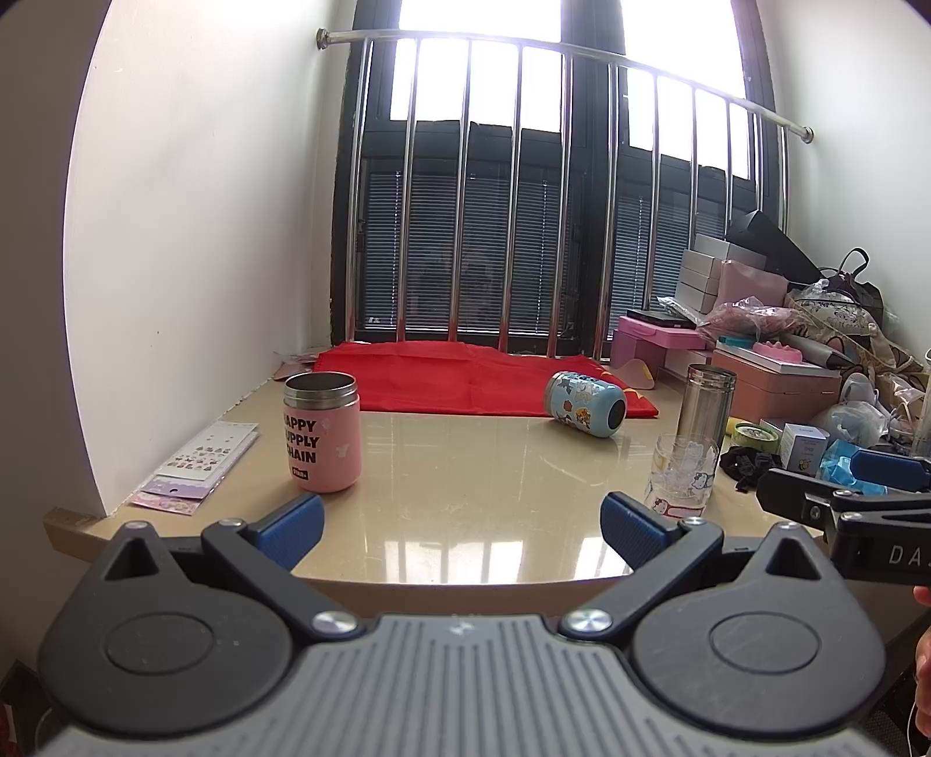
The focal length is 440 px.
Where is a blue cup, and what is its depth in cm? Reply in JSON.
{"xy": [585, 403], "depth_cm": 60.3}
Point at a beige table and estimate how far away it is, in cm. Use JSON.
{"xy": [465, 477], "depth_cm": 48.7}
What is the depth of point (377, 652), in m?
0.053
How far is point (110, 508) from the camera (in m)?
0.324
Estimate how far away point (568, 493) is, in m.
0.460
